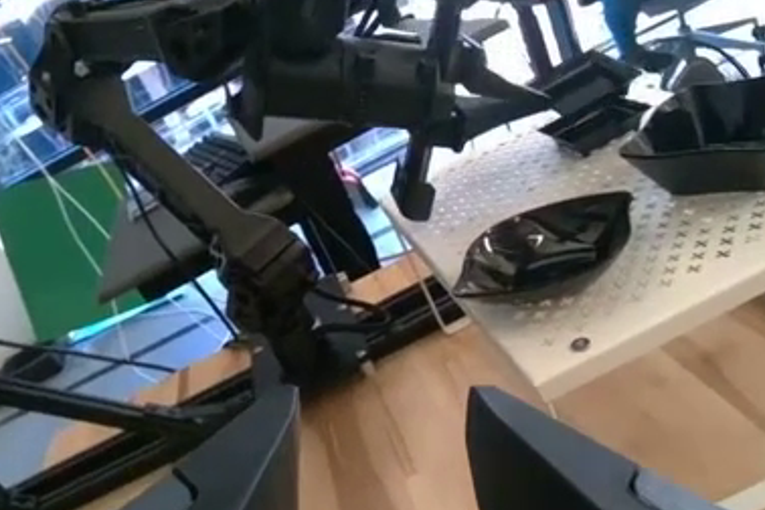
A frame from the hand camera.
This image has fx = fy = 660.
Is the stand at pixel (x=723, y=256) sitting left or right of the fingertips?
Hmm, right.
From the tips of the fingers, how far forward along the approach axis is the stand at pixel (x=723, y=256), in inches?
8 inches or so.
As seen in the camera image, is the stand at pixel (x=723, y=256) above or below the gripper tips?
In the camera image, the stand at pixel (x=723, y=256) is above the gripper tips.
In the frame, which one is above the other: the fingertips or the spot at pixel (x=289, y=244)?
In the frame, the spot at pixel (x=289, y=244) is above the fingertips.
